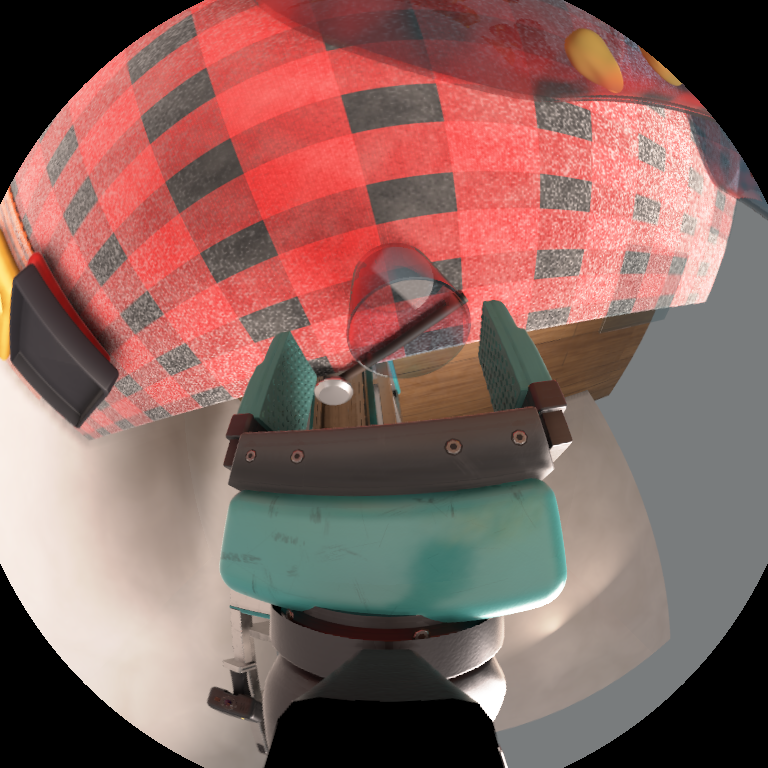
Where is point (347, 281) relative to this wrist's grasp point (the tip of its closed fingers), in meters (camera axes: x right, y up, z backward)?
(-0.038, 0.077, -0.102)

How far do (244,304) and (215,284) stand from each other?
3.9 centimetres

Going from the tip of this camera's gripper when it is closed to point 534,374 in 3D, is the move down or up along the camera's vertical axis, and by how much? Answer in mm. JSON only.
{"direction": "down", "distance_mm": 18}

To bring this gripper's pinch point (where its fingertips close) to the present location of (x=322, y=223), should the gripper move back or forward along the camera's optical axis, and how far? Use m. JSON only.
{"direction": "forward", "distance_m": 0.055}

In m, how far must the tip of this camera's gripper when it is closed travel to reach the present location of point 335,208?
0.140

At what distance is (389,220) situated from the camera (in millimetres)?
190

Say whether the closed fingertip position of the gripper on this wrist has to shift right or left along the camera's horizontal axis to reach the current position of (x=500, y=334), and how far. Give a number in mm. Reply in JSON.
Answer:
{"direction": "right", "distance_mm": 43}

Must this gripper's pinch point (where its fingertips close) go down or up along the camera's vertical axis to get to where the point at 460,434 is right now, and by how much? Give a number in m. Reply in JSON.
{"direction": "down", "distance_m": 0.035}

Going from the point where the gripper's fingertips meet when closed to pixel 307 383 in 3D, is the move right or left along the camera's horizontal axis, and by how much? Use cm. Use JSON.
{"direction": "left", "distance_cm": 4.5}

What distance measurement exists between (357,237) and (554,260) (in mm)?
219

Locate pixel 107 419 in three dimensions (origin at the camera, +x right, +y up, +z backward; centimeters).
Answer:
(-64.4, -8.3, -33.8)

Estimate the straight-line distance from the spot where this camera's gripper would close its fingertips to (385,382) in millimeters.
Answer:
710

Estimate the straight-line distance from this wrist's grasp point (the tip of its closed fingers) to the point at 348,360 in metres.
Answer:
0.186

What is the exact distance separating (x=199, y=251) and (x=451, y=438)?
0.265 metres

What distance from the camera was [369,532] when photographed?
0.169 ft

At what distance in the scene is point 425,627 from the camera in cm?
3.6

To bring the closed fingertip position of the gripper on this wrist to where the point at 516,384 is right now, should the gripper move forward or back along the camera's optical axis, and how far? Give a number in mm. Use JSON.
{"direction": "back", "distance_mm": 51}

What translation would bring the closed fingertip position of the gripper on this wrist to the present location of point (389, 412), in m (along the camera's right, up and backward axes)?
(0.014, -0.107, -0.631)

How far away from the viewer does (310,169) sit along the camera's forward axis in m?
0.146

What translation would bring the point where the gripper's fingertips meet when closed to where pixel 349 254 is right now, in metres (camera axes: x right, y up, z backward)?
(-0.034, 0.096, -0.081)
